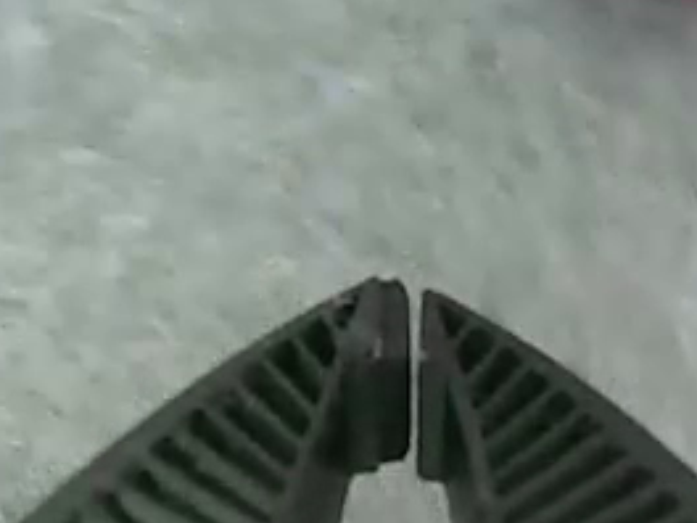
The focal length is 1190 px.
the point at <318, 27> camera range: 25.8 cm.
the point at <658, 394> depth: 26.8 cm.
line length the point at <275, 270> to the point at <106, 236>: 3.6 cm.
